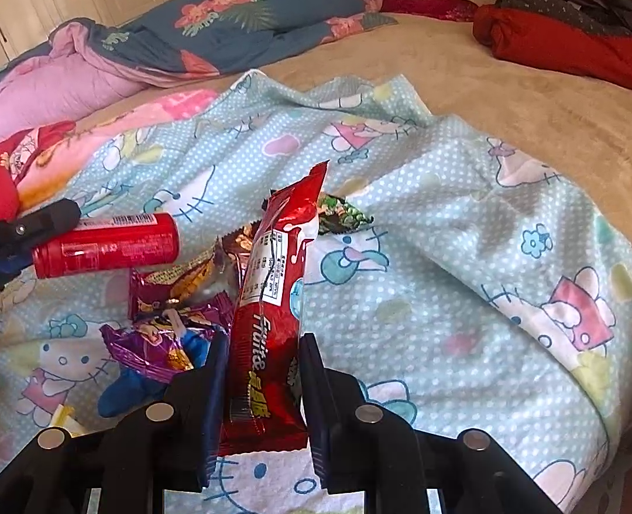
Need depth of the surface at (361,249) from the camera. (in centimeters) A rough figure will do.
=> 24cm
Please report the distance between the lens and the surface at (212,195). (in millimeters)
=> 312mm
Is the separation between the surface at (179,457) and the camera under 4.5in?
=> yes
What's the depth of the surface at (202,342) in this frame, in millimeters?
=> 177mm
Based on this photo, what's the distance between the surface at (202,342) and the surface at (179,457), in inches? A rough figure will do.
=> 5in
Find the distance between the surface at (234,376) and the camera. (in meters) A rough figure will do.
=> 0.11m
